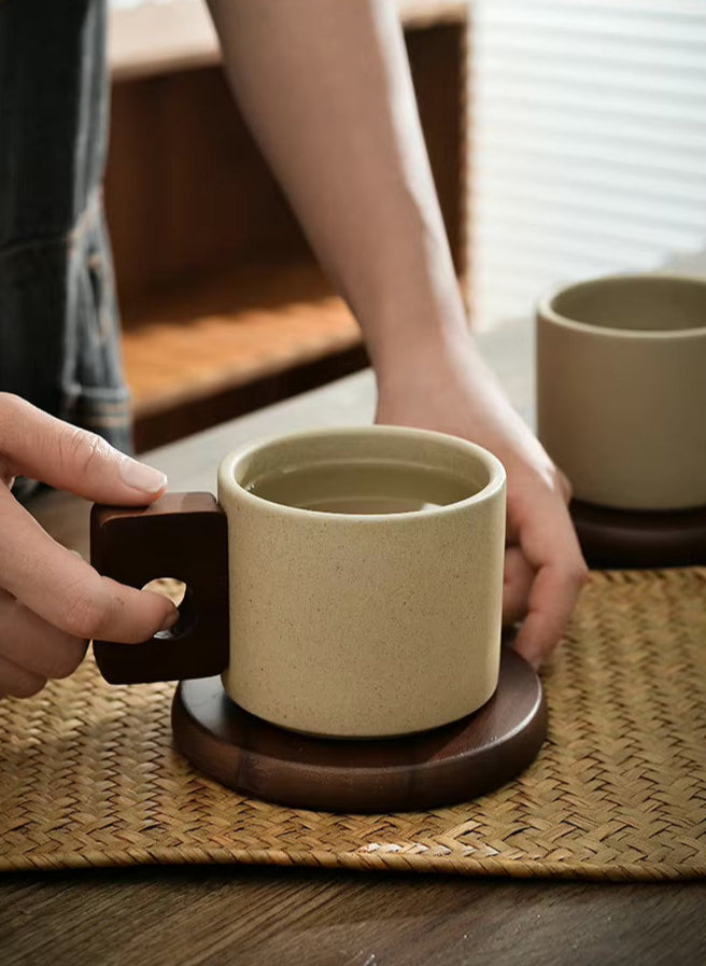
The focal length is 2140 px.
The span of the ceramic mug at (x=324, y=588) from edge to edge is 9.0 cm.
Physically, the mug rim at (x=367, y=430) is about 8.8 cm in length.
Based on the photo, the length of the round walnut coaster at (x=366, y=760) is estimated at 10.8 cm.
